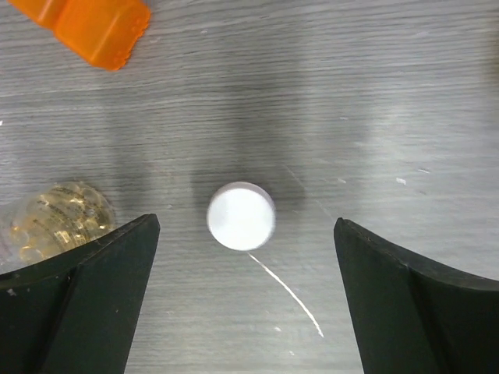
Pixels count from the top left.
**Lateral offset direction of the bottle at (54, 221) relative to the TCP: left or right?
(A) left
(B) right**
A

